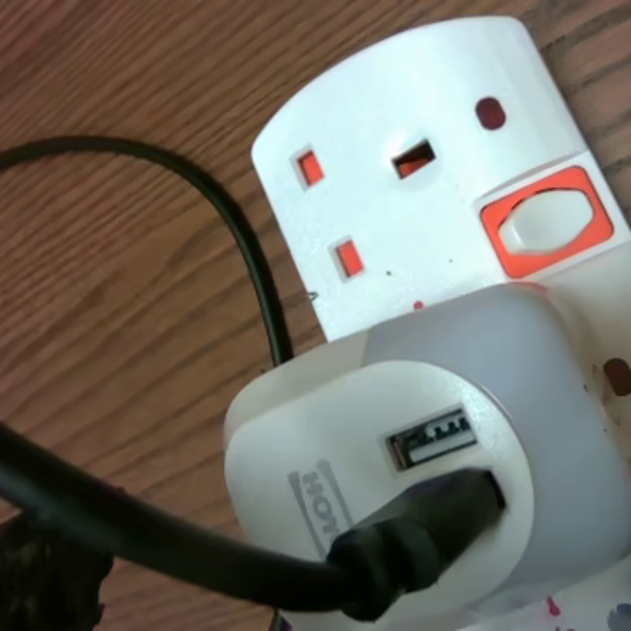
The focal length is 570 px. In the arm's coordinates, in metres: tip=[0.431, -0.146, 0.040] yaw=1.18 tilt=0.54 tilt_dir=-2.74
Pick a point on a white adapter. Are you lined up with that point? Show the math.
White adapter: at (428, 397)
Spot straight below the gripper: (389, 521)
Error right in the image ≈ 0.009 m
Error up in the image ≈ 0.024 m
Image right, in the arm's axes = (cos(yaw), sin(yaw)) = (cos(1.18), sin(1.18)) = (0.381, 0.925)
Image up, in the arm's axes = (-sin(yaw), cos(yaw)) = (-0.925, 0.381)
Move = error right × image right + error up × image up = 0.009 × (0.381, 0.925) + 0.024 × (-0.925, 0.381) = (-0.019, 0.017) m
Goal = tip + move = (0.431, -0.146) + (-0.019, 0.017) = (0.412, -0.129) m
Length of the move = √((-0.019)² + 0.017²) = 0.025 m
Lined up (within 0.02 m)? 0.025 ≥ 0.02, so no
